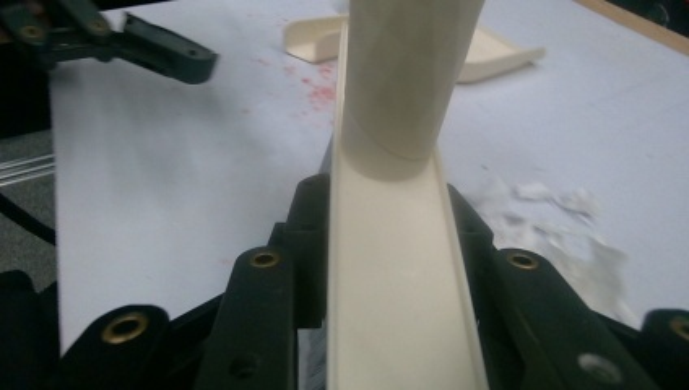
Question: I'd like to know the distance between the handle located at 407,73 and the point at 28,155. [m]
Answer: I get 1.423 meters.

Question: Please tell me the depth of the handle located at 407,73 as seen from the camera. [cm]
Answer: That's 7.8 centimeters.

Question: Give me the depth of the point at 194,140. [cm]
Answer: Looks like 21.2 centimeters.

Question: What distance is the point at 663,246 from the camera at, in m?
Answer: 0.182 meters.

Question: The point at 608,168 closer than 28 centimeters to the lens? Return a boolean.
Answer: true

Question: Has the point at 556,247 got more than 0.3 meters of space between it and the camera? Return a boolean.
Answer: false

